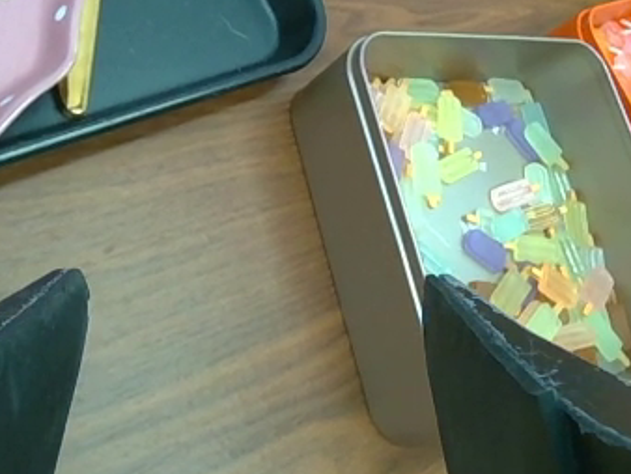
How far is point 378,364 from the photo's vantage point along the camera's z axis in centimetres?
32.5

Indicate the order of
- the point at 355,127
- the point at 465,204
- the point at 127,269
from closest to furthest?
the point at 127,269 < the point at 355,127 < the point at 465,204

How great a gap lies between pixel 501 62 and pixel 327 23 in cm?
10.2

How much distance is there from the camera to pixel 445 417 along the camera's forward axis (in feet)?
0.44

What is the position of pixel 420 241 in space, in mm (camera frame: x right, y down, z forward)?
(53, 2, 371)

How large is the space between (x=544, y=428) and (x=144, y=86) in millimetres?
272

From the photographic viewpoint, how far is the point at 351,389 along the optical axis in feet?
1.10

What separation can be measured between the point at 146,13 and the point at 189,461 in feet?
0.65

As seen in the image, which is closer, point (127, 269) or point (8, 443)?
point (8, 443)

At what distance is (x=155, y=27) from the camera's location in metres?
0.33

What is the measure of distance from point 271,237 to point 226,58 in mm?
91

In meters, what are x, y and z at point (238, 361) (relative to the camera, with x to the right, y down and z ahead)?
(-0.033, 0.051, 0.309)

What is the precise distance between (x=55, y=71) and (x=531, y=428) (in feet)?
0.79

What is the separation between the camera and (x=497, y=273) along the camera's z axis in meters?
0.39

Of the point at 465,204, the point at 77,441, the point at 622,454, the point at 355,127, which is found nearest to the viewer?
the point at 622,454

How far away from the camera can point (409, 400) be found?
1.023 ft

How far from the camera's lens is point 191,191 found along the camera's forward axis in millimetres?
319

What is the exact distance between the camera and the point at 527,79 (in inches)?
17.67

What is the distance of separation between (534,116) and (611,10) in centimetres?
9.7

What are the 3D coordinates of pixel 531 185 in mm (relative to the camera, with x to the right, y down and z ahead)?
(125, -30, 427)

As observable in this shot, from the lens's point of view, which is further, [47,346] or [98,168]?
[98,168]

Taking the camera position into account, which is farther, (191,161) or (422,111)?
(422,111)

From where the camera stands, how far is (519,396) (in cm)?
9.3
